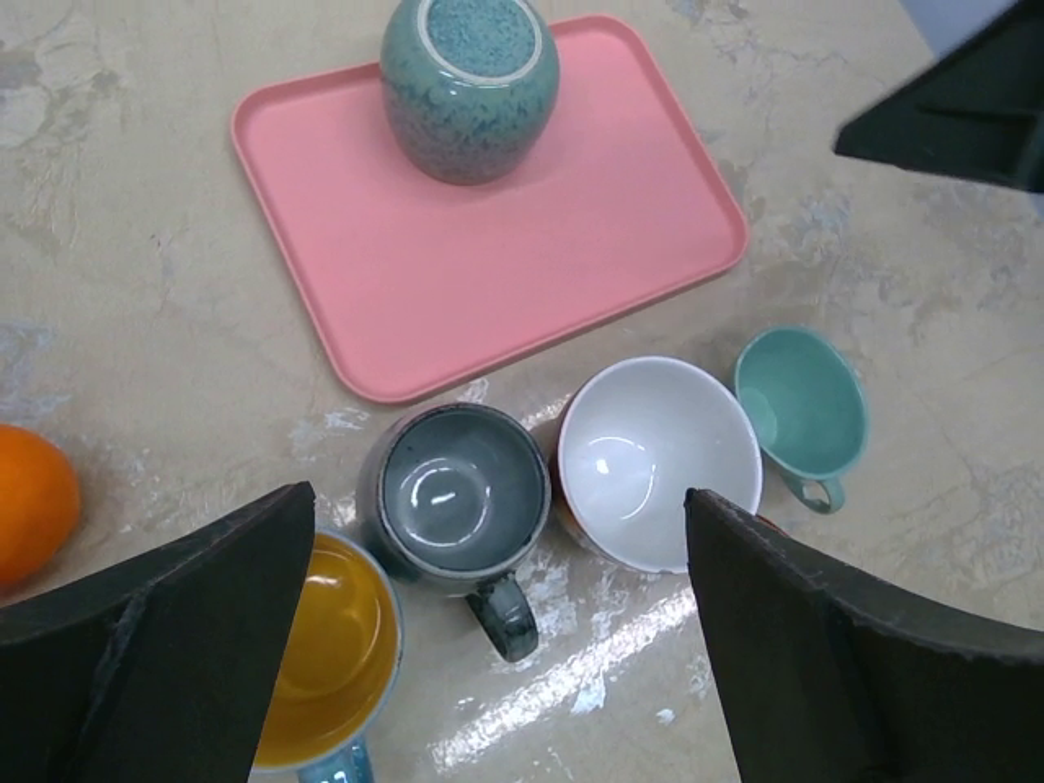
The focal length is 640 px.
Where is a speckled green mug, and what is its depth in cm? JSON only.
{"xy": [472, 84], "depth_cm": 34.3}
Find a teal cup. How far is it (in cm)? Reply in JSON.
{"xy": [800, 405], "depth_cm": 41.6}
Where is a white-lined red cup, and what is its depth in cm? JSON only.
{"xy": [656, 459], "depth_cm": 38.9}
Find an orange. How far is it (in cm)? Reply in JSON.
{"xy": [33, 506], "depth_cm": 27.1}
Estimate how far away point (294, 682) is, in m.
0.243
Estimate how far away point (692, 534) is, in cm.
14.1
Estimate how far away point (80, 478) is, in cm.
32.5
